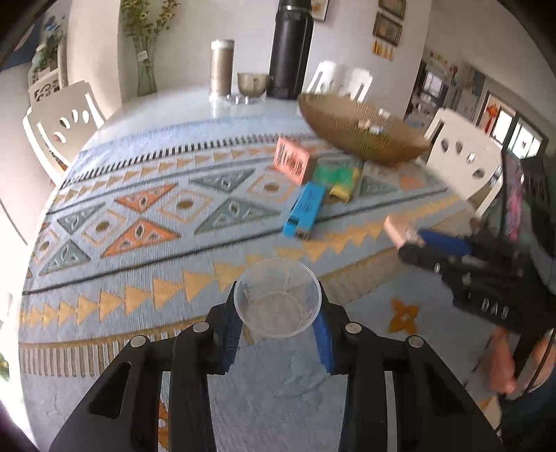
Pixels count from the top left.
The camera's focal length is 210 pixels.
Can you tell how far the point at (245,147) is from the camera?
30.5 cm.
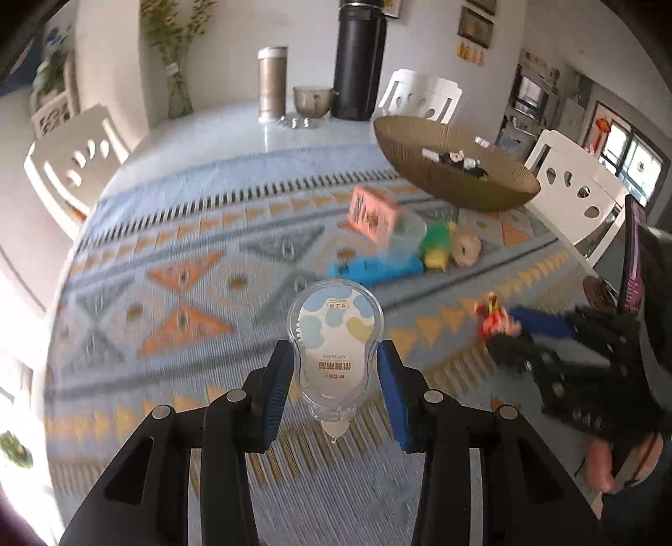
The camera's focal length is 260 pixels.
Can you tell how far the point at (268,308) is from the camera?
18.9 cm.
